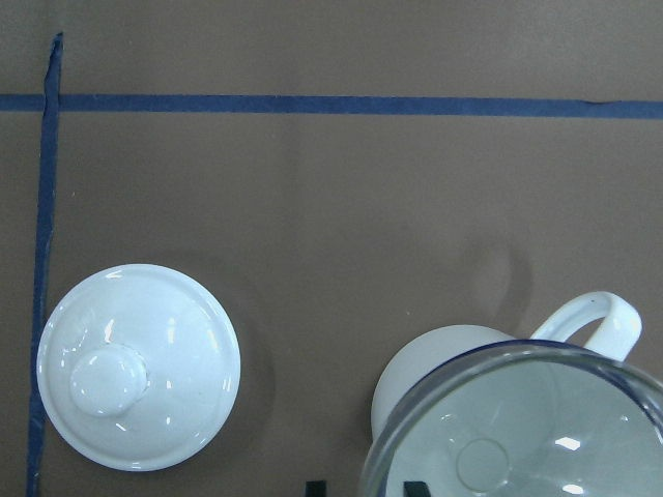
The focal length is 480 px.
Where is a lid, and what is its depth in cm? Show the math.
Pixel: (139, 354)
Edges: (138, 264), (138, 470)
Size in the image = 470 - 264 = 206 px
Actual size ≈ 10.7 cm
Distance = focal length · actual size / size in the image = 480 · 10.7 / 206 = 24.9 cm
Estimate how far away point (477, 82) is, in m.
0.261
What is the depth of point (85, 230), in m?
0.269
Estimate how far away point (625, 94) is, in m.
0.257
